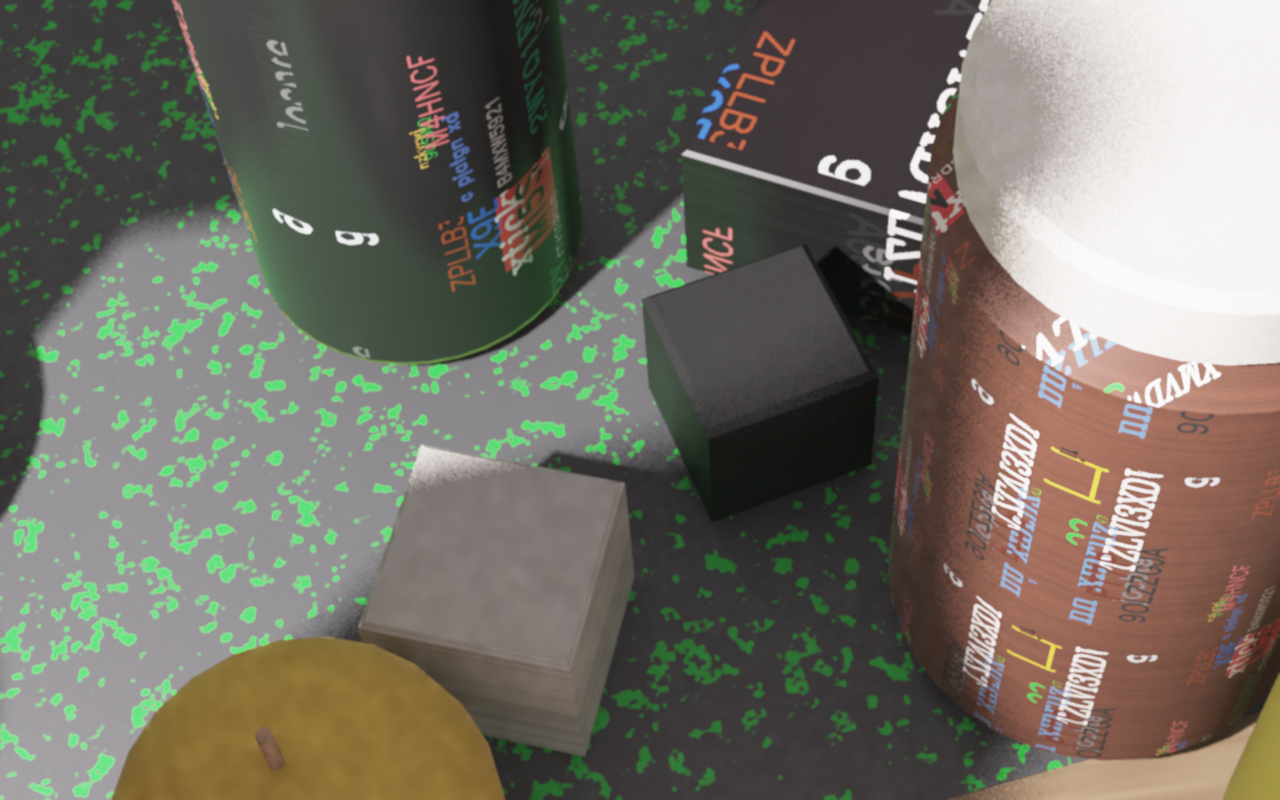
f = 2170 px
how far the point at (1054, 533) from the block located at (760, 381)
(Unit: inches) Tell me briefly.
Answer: About 3.3 inches apart.
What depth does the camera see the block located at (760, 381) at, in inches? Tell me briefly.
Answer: Somewhere near 15.1 inches.
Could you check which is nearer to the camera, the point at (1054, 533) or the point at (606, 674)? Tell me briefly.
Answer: The point at (1054, 533), by the look of it.
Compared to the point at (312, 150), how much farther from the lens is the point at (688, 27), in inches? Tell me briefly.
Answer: Depth difference is 4.1 inches.
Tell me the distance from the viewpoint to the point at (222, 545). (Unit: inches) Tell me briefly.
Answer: Around 16.1 inches.
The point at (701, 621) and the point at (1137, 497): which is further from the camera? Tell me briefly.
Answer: The point at (701, 621) is further away.
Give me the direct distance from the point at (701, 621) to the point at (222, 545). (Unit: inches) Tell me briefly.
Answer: Looks like 3.6 inches.
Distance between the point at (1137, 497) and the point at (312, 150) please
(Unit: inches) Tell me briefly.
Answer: Close to 6.1 inches.
